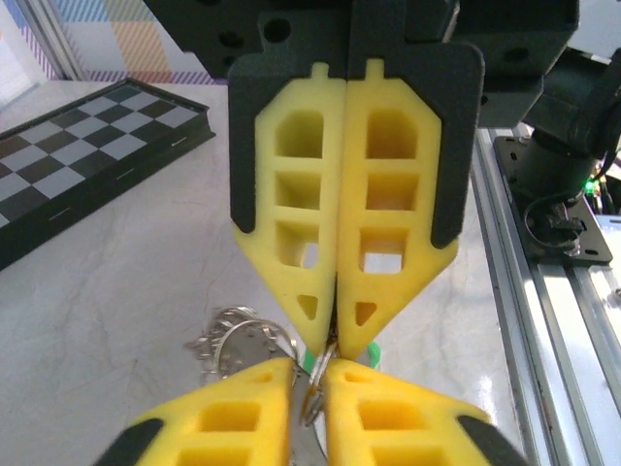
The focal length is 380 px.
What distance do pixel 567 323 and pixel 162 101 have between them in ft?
1.71

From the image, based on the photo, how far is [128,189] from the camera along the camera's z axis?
0.45 meters

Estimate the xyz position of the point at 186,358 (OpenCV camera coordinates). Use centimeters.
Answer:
(-9.2, 9.7, 29.6)

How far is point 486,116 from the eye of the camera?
0.12 metres

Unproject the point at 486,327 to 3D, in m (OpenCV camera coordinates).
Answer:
(0.145, 0.074, 0.301)

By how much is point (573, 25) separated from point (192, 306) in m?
0.31

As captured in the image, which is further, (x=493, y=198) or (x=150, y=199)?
(x=150, y=199)

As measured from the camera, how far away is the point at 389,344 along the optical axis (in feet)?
0.97

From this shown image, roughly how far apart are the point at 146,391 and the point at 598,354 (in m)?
0.34

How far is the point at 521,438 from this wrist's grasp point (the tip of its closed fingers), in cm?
23.0

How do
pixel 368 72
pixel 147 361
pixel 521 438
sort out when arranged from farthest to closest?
pixel 147 361
pixel 521 438
pixel 368 72

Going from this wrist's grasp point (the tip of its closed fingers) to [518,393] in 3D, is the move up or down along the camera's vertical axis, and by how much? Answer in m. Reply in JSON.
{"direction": "down", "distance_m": 0.077}

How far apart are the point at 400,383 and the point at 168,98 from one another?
0.54m

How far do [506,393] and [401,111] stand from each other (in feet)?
0.86

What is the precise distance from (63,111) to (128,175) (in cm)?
17.3

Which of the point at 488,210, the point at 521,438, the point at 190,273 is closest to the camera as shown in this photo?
the point at 521,438

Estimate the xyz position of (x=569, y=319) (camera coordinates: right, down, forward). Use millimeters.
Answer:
(212, 69, 302)

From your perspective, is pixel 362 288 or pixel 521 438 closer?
pixel 362 288

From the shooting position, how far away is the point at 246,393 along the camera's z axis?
0.07 metres

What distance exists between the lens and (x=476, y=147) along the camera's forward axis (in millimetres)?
481

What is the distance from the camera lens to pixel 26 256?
38.1 cm

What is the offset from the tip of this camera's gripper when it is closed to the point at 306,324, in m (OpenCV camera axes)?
(-0.001, -0.014, -0.005)

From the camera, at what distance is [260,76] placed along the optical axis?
8.0 cm

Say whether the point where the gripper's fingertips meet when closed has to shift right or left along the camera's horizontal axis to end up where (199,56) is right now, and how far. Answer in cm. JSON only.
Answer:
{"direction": "left", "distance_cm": 3.1}

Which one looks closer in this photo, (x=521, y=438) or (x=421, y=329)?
(x=521, y=438)

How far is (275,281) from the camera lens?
8.8 centimetres

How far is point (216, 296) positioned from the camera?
1.102 feet
